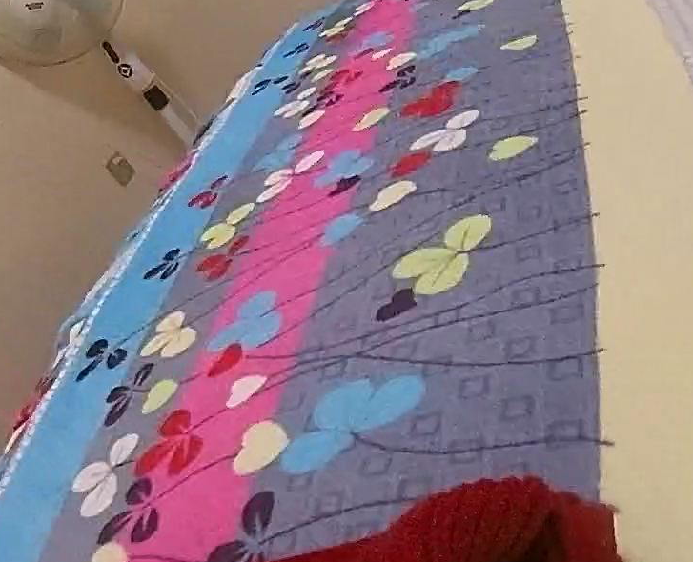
What's the distance between point <173, 497> and point <635, 318>, in centimeters?
=> 30.1
Estimate, in the real 3D scene, the distance from point <320, 298> to point <435, 131>. (Unit: centimeters)
=> 21.4
Check which of point <635, 318> and point <173, 497> is farther from the camera.
=> point <173, 497>
